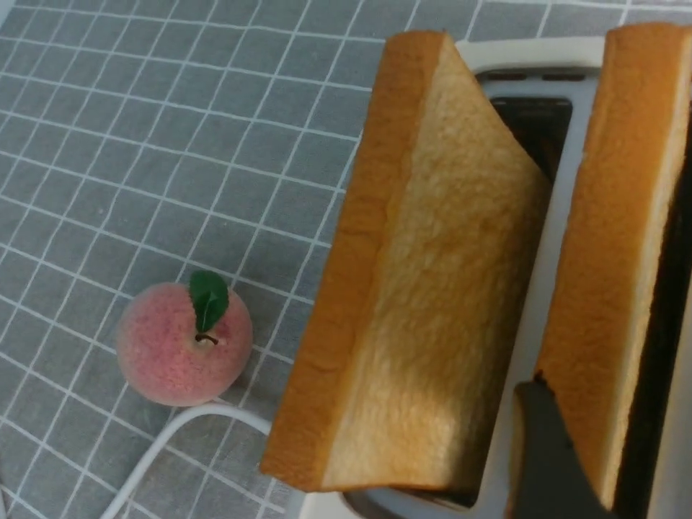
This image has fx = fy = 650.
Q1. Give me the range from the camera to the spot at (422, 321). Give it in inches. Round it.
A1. approx. 6 in

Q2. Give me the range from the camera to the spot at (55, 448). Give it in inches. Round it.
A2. approx. 19 in

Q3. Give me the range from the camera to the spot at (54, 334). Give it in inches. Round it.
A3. approx. 20 in

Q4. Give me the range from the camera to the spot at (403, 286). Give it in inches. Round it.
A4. approx. 5 in

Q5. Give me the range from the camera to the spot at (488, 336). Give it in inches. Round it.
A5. approx. 7 in

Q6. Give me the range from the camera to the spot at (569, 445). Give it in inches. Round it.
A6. approx. 4 in

